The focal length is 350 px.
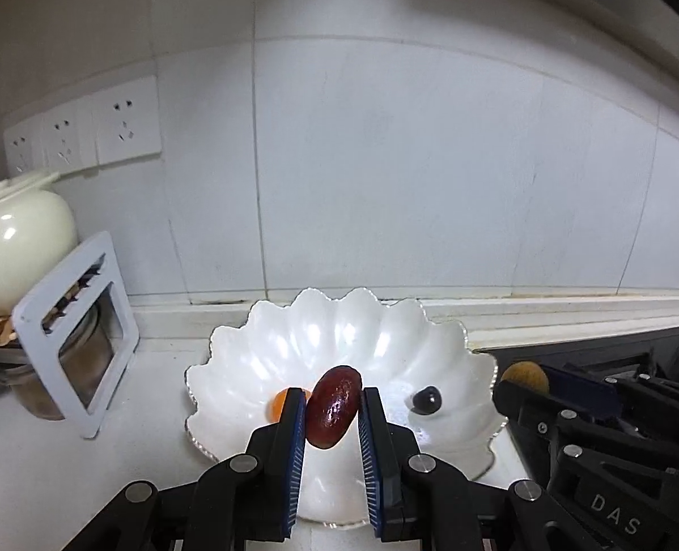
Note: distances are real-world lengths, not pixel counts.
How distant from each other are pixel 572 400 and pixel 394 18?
1.213ft

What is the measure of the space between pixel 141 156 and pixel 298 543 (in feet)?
1.358

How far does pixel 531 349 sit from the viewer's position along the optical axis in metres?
0.420

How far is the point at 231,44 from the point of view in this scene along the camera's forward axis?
29.1 cm

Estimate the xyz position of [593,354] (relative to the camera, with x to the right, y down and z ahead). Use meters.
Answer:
(0.374, 0.105, 0.401)

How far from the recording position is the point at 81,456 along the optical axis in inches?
9.81

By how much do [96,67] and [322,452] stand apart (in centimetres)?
48.0

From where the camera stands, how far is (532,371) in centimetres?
15.3

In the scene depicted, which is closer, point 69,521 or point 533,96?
point 69,521

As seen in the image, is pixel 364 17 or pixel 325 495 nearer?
pixel 325 495

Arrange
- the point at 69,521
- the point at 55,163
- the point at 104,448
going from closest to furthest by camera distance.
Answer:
the point at 69,521, the point at 104,448, the point at 55,163

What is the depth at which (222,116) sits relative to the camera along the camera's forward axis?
32.8cm

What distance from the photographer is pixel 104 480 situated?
23.2cm

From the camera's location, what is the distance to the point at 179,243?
390 mm

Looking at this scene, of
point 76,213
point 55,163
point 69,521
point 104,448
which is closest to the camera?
point 69,521

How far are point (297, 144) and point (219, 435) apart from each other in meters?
0.293

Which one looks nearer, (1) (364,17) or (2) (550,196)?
(1) (364,17)

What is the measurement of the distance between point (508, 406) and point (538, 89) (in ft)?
1.237

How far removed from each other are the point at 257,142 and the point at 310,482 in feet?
1.095

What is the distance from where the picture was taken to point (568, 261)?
445 mm

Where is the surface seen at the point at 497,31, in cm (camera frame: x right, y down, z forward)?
(17.9, -28.3, 29.4)

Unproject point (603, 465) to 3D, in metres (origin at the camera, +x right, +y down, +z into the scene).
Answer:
(0.083, 0.056, 0.072)

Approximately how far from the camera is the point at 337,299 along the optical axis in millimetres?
413
